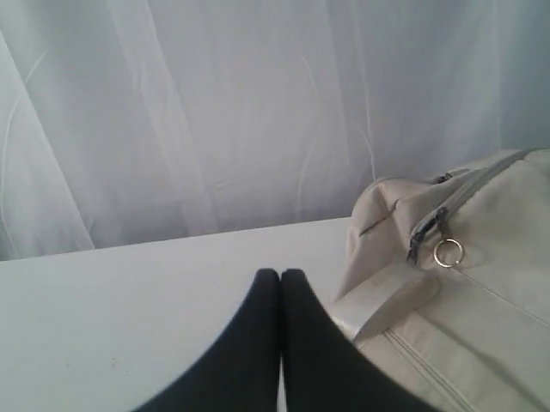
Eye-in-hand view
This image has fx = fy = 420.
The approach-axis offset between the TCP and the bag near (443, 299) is 23.8 centimeters.
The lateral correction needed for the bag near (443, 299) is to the right.
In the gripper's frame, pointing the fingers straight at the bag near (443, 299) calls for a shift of 15.8 centimeters right and 16.9 centimeters down.
